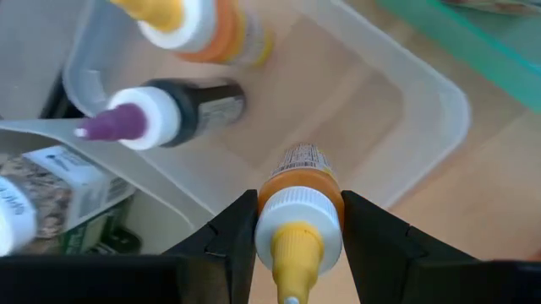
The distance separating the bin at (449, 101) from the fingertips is 3.3 inches.
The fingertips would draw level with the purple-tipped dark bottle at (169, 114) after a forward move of 0.9 inches.
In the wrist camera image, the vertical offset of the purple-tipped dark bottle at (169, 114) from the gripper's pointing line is 1.2 inches up.
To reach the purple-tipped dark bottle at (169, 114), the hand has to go left.
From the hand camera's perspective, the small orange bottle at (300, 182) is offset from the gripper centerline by 0.5 inches up.
